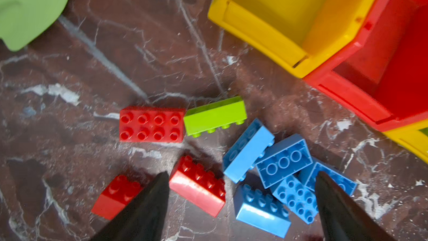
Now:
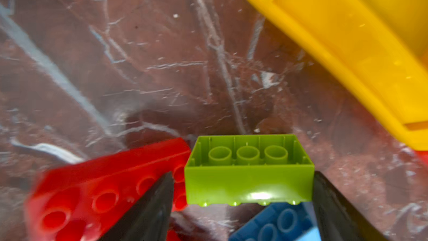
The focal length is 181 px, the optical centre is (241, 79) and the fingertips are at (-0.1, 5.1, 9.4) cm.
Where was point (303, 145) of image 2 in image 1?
[256, 94]
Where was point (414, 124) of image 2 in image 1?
[295, 65]
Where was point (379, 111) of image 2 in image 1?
[282, 64]
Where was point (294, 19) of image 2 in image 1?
[233, 25]
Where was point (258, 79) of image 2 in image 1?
[225, 60]
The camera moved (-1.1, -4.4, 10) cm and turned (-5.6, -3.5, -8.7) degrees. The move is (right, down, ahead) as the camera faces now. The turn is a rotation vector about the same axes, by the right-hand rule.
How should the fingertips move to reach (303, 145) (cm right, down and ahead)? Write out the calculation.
Match in image 1: (256, 94)
Lens distortion: small
Without the rotation = (256, 94) rotated by (5.6, 3.5, 8.7) degrees = (266, 79)
Shift in y = 79 - 145 = -66 px
Pixels from centre = 79 - 79 = 0 px
Depth = (focal length × move down - pixels from centre × move ahead) / shift = (181 × (-4.4) - 0 × 10) / (-66) = (-796.4 - 0) / (-66) = -796.4 / (-66) = 12.1 cm
Right of the camera ≈ 4.1 cm
Down from the camera ≈ 4.1 cm
Offset = (right, down, depth) - fingertips = (4.1, 4.1, 12.1) - (-0.1, 5.1, 9.4) = (4.2, -1.0, 2.7) cm
Would closing now pinch that exact spot? no
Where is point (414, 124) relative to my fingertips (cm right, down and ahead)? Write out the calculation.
Match in image 1: (295, 65)
Lens distortion: small
Without the rotation = (295, 65) rotated by (5.6, 3.5, 8.7) degrees = (311, 56)
Shift in x = 311 - 414 = -103 px
Pixels from centre = 311 - 241 = 70 px
Depth = (focal length × move right - pixels from centre × move ahead) / shift = (181 × (-1.1) - 70 × 10) / (-103) = (-199.1 - 700) / (-103) = -899.1 / (-103) = 8.7 cm
Right of the camera ≈ 8.4 cm
Down from the camera ≈ 2.0 cm
Offset = (right, down, depth) - fingertips = (8.4, 2.0, 8.7) - (-0.1, 5.1, 9.4) = (8.5, -3.1, -0.7) cm
Would closing now pinch that exact spot? no
